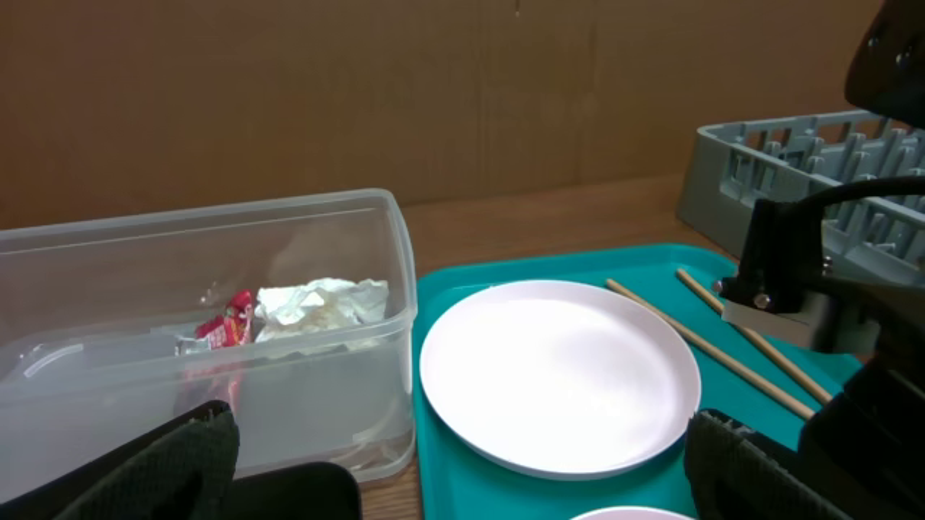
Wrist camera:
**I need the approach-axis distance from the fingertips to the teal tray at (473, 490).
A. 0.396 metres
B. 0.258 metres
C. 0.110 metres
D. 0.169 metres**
C.

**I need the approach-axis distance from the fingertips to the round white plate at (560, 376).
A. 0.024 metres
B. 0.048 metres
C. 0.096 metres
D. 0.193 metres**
D.

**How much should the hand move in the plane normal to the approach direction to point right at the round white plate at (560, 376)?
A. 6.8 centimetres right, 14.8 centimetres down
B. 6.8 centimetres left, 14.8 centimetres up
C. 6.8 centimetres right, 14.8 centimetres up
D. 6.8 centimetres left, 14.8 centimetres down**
A.

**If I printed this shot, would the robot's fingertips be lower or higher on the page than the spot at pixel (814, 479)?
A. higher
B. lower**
A.

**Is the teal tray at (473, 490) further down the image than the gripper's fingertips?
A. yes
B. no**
A.

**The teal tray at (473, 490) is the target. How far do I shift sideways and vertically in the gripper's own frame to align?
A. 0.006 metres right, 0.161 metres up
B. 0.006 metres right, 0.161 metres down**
B.

